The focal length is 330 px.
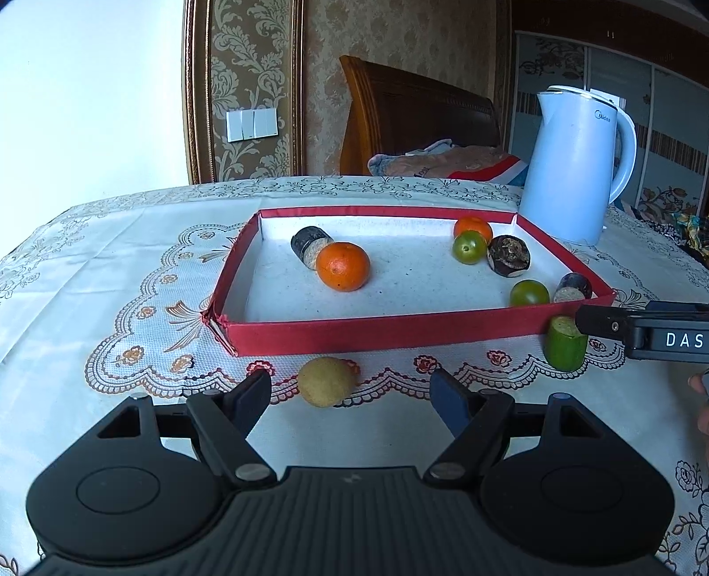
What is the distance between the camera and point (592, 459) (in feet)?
0.175

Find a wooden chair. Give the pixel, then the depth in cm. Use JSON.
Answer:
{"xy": [412, 115], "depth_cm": 135.2}

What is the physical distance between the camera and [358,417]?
173 mm

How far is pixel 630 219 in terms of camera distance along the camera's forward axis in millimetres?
600

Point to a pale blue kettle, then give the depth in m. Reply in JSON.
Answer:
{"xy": [576, 164], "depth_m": 0.369}

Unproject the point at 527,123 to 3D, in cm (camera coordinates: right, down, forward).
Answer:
(193.6, -187.9, 292.6)

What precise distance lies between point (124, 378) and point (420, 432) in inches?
7.45

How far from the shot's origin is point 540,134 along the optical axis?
1.337 ft

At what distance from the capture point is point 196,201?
48.1 cm

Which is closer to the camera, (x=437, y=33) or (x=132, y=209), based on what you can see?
(x=132, y=209)

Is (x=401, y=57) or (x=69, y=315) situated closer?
(x=69, y=315)

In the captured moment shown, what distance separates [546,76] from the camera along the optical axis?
252.0 cm

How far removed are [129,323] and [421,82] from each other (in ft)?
5.530

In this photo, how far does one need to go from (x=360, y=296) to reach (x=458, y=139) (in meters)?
1.865

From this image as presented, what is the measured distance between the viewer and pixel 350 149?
1198mm

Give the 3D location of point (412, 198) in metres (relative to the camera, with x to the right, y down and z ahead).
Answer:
(0.098, -0.153, 0.509)

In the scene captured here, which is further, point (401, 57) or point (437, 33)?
point (437, 33)

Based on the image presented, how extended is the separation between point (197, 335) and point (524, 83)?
3.976m

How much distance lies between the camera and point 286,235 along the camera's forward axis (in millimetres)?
354

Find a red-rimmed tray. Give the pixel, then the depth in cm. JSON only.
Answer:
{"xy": [377, 337], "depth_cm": 20.6}

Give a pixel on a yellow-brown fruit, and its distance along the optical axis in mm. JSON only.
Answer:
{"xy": [326, 381], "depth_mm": 168}
